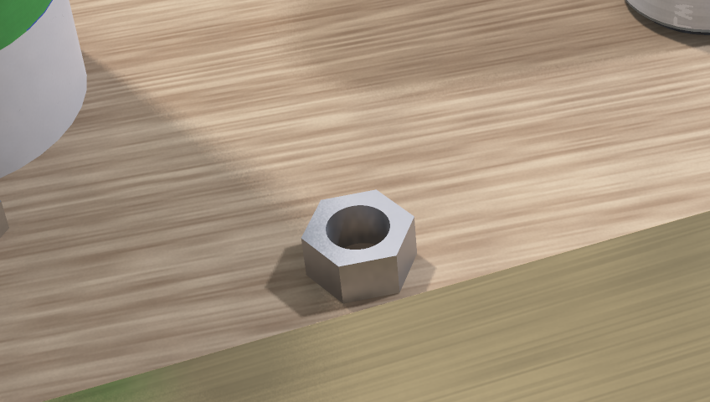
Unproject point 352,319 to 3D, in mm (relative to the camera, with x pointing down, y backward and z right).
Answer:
(29, -409, -1)

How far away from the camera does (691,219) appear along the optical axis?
42.5 cm

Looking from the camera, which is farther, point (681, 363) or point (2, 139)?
point (2, 139)

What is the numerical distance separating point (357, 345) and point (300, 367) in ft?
0.049

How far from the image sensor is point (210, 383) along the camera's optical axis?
1.303ft

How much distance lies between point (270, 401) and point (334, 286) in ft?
0.153

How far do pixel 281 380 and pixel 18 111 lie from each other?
0.126 meters

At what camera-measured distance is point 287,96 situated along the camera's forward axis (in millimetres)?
494

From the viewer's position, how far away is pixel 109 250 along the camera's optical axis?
45.1 cm

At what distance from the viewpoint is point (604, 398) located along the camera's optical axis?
0.384m

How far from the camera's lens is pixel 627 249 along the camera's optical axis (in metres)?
0.419

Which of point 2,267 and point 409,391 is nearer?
point 409,391

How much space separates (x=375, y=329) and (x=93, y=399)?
6.9cm

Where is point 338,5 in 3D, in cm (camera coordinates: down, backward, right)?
(-6.1, -52.6, -0.5)

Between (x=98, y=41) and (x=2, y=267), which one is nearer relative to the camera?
(x=2, y=267)

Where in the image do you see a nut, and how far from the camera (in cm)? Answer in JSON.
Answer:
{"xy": [354, 228], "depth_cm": 44.2}

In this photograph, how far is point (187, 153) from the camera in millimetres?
479

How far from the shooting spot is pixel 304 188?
18.26 inches
